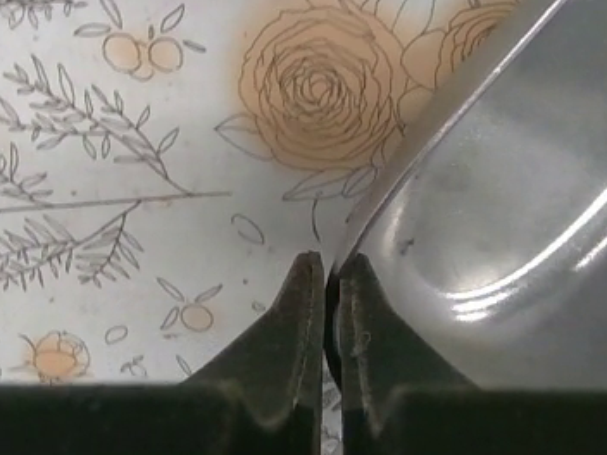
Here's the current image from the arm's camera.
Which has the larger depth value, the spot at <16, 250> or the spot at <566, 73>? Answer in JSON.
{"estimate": "spot at <16, 250>"}

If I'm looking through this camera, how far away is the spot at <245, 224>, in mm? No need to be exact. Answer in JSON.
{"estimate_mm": 181}

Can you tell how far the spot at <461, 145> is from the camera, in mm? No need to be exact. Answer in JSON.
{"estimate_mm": 150}

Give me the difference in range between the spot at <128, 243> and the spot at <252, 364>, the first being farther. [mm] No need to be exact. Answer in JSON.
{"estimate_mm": 100}

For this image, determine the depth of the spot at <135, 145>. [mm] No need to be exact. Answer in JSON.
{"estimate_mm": 173}

